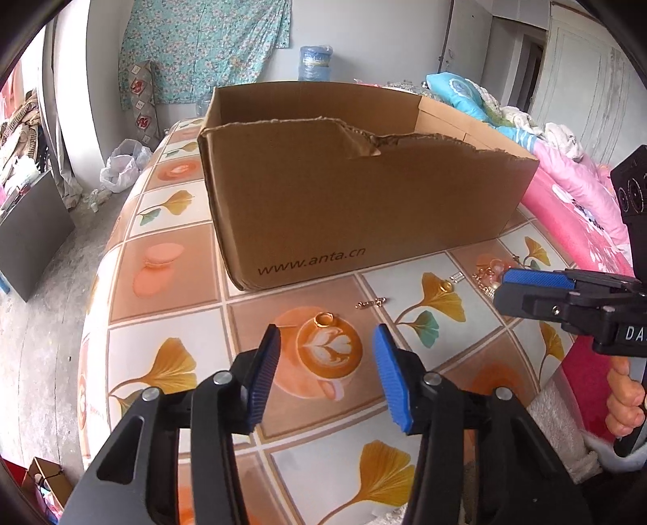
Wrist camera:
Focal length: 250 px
Q: need distance pixel (470, 91) to pixel (429, 141)
In mm, please. Just the number.
A: 916
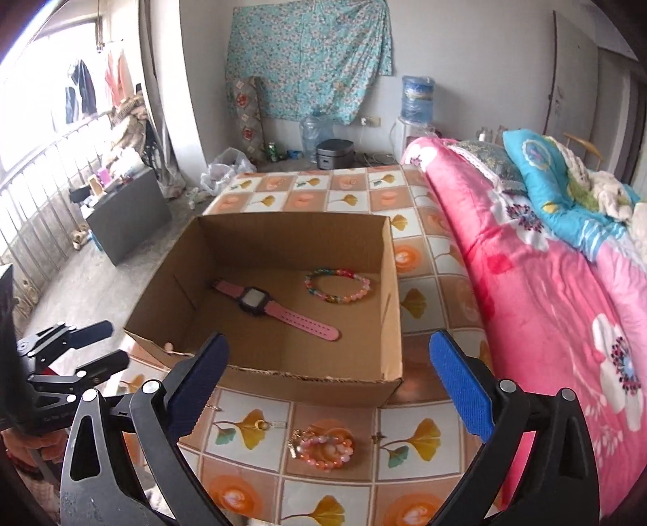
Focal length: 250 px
Q: need distance pixel (402, 162) to pixel (222, 439)
In mm, please. Just the number.
A: 952
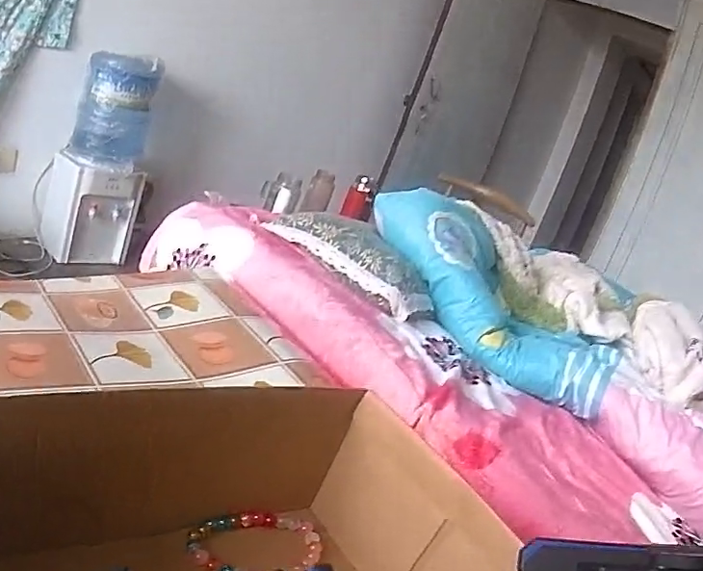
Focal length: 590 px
Q: need distance pixel (355, 11) to pixel (368, 261)
In mm, please. Just the number.
A: 1878
